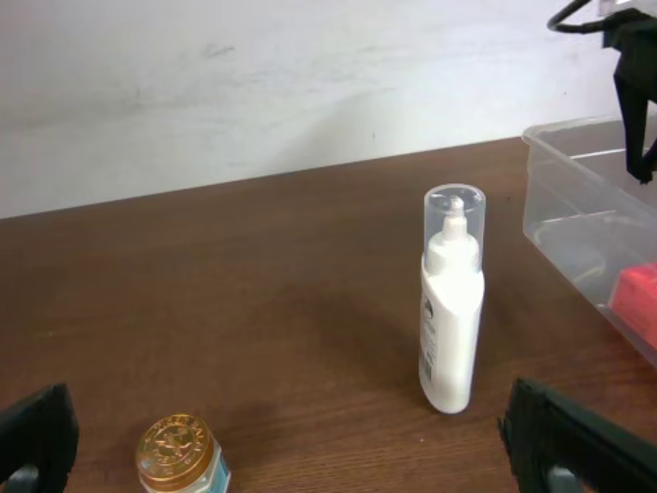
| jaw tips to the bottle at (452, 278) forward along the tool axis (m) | 0.12 |
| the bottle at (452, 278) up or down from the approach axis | down |
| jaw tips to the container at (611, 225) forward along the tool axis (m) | 0.21 |
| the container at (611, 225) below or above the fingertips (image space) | above |
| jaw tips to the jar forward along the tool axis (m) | 0.08 |
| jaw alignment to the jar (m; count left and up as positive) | (+0.06, -0.12) |
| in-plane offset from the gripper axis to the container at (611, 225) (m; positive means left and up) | (-0.22, -0.05) |
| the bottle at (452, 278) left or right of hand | right |
